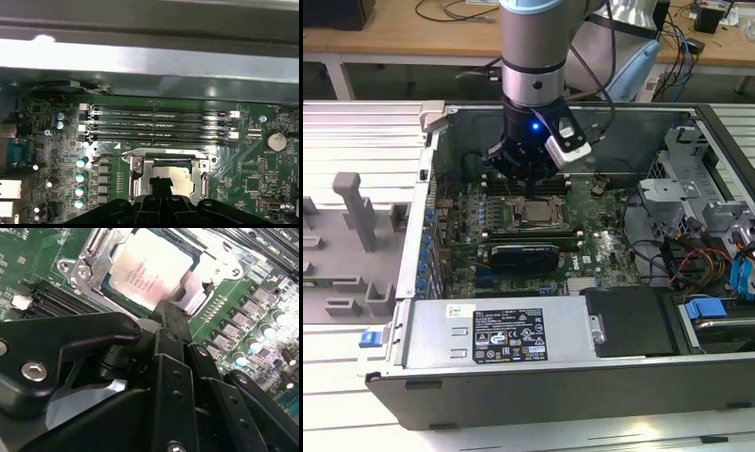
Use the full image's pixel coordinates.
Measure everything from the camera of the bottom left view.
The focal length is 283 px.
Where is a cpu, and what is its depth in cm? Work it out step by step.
Pixel: (149, 269)
Edge pixels: (129, 299), (166, 241)
Span in pixels = √((166 − 129)² + (299 − 241)²) = 69 px
Actual span ≈ 4.3 cm
Depth = focal length × actual span / span in pixels = 283 × 4.3 / 69 = 17.6 cm
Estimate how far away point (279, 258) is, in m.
0.174
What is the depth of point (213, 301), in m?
0.193
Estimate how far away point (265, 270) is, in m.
0.181
